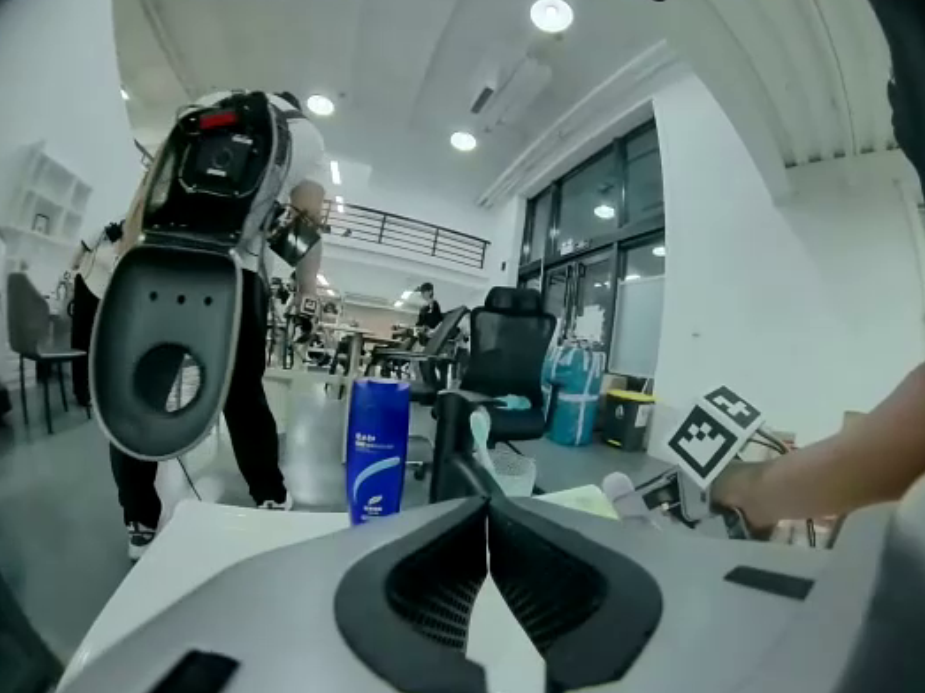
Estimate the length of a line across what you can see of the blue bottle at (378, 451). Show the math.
Physical span ~ 5.8 cm
Edge pixels: (347, 450), (406, 453)
Span in the image = sqrt((406 - 347)**2 + (453 - 450)**2) = 59 px
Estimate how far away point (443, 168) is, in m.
5.106
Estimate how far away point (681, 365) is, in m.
2.152
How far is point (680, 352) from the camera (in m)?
2.170
